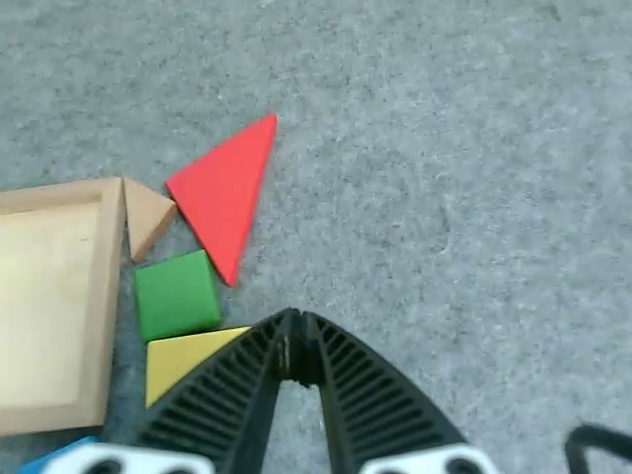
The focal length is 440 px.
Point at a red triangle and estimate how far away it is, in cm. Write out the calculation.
Position in the image: (213, 192)
Edges: (169, 178), (256, 201)
Size in pixels = √((256 − 169)² + (201 − 178)²) = 90 px
Real size ≈ 4.7 cm
Distance from the camera = focal length × real size / size in pixels = 440 × 4.7 / 90 = 23.0 cm
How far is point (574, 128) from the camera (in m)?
0.225
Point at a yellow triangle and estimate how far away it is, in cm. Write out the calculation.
Position in the image: (150, 209)
Edges: (128, 220), (172, 216)
Size in pixels = √((172 − 128)² + (220 − 216)²) = 44 px
Real size ≈ 2.1 cm
Distance from the camera = focal length × real size / size in pixels = 440 × 2.1 / 44 = 21.0 cm
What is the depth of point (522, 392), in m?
0.181
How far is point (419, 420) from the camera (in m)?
0.085
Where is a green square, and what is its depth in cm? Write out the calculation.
Position in the image: (176, 295)
Edges: (137, 302), (214, 288)
Size in pixels = √((214 − 137)² + (302 − 288)²) = 78 px
Real size ≈ 3.6 cm
Distance from the camera = focal length × real size / size in pixels = 440 × 3.6 / 78 = 20.3 cm
